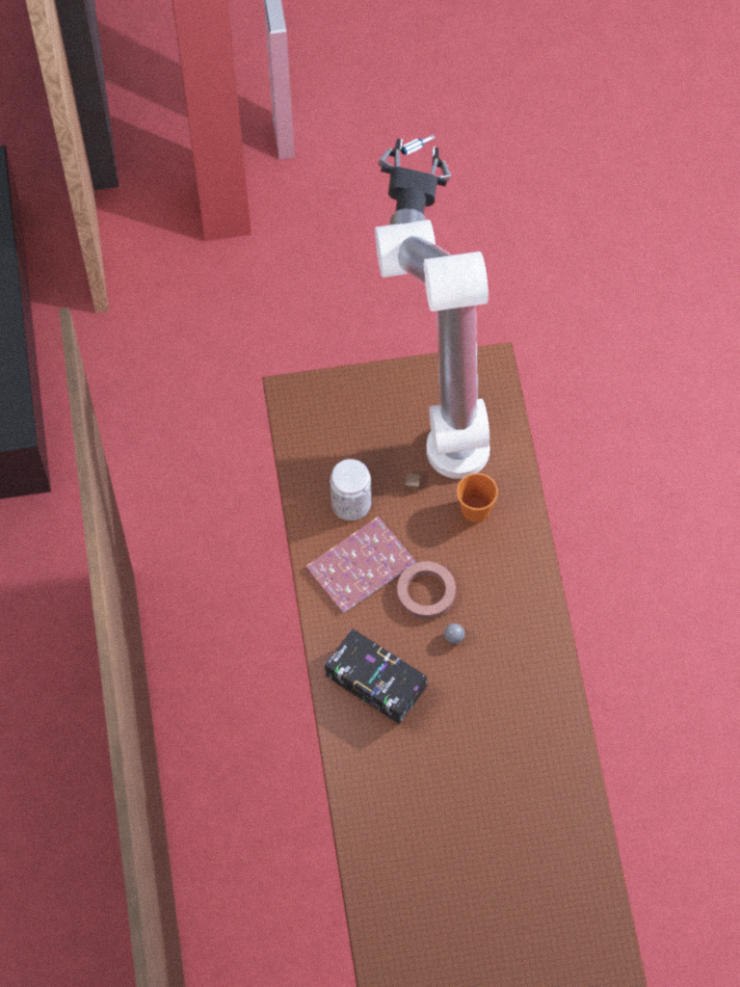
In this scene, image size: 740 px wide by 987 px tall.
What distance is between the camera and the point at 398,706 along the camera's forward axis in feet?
14.568

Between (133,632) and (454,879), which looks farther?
(133,632)

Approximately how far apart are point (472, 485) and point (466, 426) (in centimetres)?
13.2

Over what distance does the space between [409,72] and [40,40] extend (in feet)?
5.122

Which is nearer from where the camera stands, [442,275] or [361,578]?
[442,275]

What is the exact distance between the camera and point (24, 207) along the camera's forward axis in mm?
6081

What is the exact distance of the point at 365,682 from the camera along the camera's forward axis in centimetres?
446.1

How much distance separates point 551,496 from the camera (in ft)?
18.729

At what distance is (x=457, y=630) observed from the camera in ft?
14.857

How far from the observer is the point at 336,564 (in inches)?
181.97

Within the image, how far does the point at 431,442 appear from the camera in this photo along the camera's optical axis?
4.710 m

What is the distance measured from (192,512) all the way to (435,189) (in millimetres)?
1401

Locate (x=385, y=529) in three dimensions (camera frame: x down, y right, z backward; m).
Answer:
(0.072, 0.031, -4.654)

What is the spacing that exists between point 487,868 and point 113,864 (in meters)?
1.252

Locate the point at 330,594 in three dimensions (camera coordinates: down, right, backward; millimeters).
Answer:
(197, -78, -4594)

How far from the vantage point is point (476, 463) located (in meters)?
4.690

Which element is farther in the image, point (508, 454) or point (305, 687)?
point (305, 687)

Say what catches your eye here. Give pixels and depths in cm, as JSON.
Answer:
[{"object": "cube", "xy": [412, 482], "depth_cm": 468.2}, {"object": "cup", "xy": [476, 496], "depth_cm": 469.0}]
